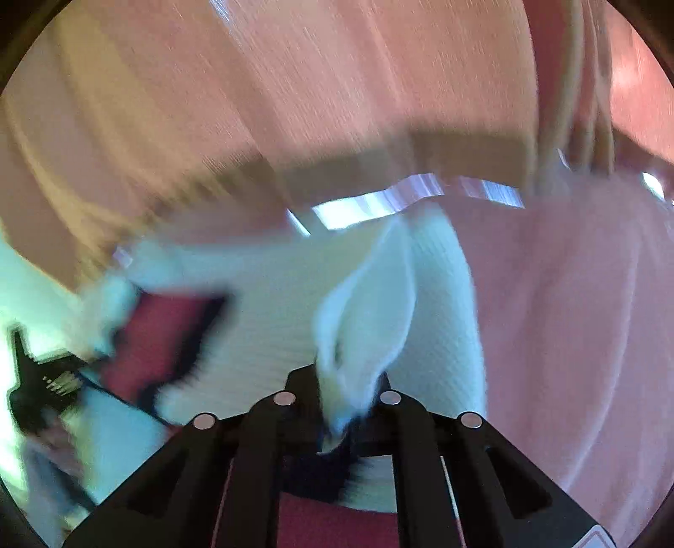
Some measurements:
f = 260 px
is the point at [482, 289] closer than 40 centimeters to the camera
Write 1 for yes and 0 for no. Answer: 1
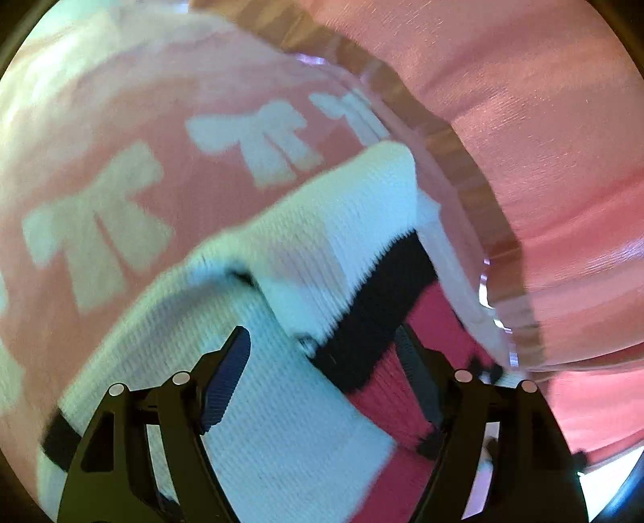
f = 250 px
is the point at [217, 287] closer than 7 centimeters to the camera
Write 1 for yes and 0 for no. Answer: 0
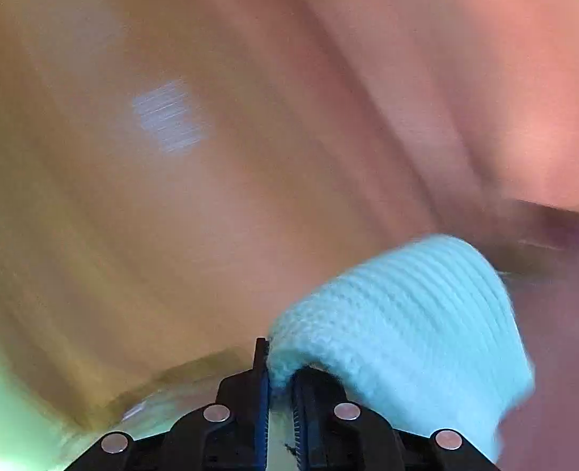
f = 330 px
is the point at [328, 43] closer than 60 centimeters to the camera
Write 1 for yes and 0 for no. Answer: 1
